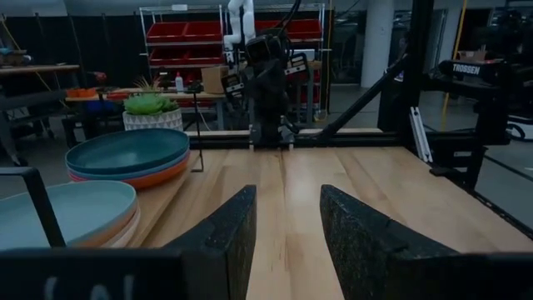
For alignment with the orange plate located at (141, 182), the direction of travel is left.
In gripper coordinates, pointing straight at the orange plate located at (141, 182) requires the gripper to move down.
